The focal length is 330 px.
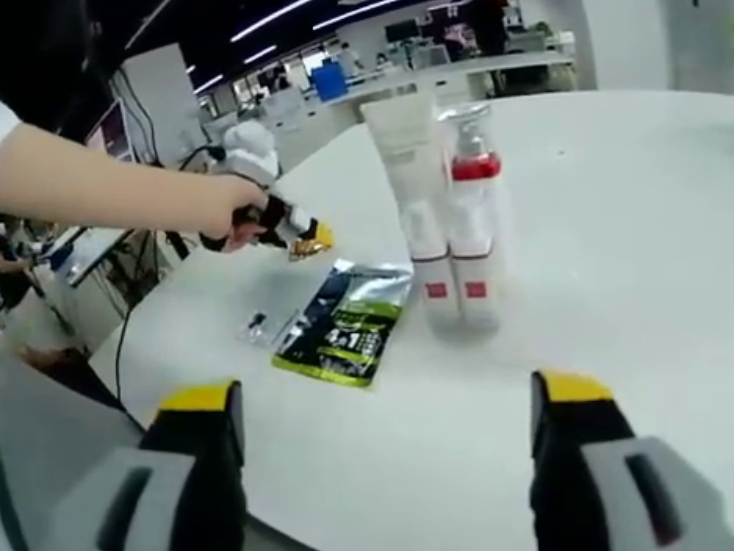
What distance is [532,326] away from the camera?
0.806ft

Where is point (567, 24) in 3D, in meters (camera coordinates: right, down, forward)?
(3.251, -3.986, 3.385)

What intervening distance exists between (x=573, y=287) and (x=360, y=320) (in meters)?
0.206

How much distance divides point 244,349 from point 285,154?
2.866 metres

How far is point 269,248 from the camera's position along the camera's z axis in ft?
1.732

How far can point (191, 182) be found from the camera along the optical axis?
0.266 m

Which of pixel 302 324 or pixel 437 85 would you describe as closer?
pixel 302 324

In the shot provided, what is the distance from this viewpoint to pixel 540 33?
90.17 inches

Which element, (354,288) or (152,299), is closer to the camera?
(354,288)

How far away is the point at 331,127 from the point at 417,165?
263.0 cm

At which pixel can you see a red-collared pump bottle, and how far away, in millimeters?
[473,213], 205 millimeters

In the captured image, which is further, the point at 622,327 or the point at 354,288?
the point at 354,288

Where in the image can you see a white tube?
[412, 198]

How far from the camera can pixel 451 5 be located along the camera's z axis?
340.5 centimetres

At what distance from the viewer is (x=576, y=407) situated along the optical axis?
0.238 feet

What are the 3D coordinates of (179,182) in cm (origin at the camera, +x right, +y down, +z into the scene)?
(-17.3, -7.9, 25.6)

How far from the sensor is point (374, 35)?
14.852ft

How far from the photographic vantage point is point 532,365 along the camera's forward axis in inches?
8.62

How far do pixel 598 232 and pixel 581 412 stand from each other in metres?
0.310

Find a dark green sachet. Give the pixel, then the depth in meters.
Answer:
(341, 323), 0.326 meters
